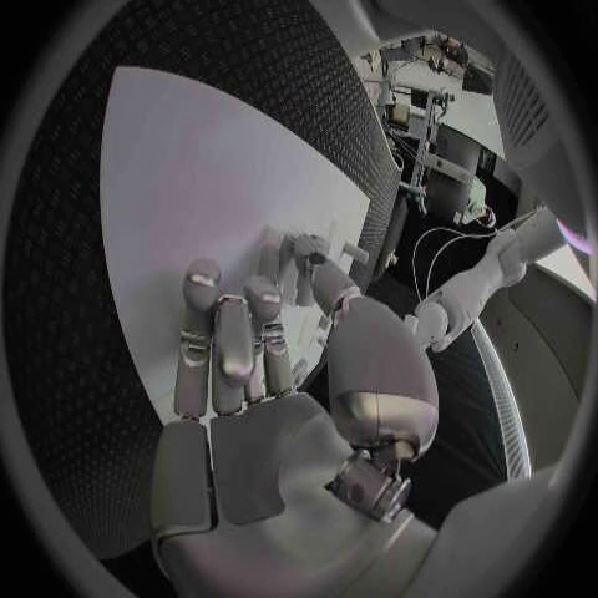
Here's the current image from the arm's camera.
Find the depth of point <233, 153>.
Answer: 8.5 centimetres
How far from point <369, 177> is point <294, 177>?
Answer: 22.8 centimetres
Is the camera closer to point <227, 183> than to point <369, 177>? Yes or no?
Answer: yes
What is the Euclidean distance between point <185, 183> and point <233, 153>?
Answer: 3.4 centimetres
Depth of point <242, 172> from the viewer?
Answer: 9.6 centimetres
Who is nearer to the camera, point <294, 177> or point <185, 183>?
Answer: point <185, 183>
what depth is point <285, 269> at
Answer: 17.3 centimetres
